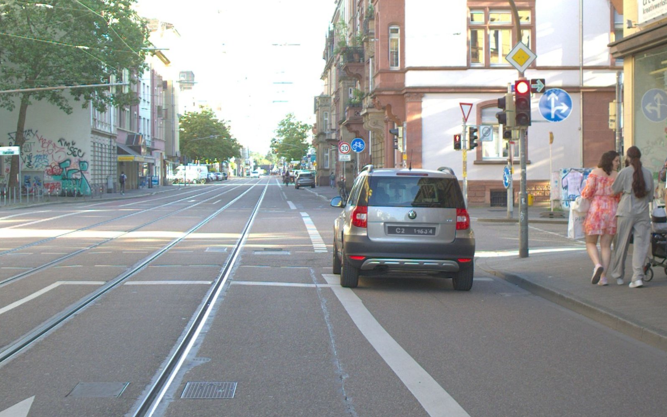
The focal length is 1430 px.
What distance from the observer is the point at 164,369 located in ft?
35.6

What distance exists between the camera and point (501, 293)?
65.7 feet

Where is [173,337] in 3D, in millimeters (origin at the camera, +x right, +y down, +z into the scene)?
(-1438, 1152, 12868)

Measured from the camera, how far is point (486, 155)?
5827 cm

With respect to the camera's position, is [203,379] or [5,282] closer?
[203,379]

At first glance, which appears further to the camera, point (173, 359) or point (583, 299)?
point (583, 299)

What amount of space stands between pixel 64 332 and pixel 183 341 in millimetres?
1173

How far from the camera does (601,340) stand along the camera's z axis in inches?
557

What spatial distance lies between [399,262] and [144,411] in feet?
32.8

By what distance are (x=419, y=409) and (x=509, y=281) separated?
42.5ft

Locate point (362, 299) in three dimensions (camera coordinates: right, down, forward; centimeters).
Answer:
(35, 112, 1779)

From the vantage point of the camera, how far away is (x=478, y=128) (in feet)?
173

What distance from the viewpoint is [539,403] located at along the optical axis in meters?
9.63

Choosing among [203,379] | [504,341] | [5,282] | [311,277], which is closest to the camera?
[203,379]

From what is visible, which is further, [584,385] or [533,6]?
[533,6]

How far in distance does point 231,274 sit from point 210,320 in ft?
25.6

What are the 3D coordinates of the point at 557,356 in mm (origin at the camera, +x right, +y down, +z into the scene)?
(1940, 1277, 12458)

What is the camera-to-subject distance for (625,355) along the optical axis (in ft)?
42.5

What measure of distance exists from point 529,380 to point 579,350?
102 inches

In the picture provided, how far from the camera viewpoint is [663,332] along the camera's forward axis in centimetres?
1381

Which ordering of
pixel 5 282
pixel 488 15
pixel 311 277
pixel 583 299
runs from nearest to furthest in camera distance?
pixel 583 299 → pixel 5 282 → pixel 311 277 → pixel 488 15

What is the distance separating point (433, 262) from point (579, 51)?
41121mm

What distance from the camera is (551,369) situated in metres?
11.4
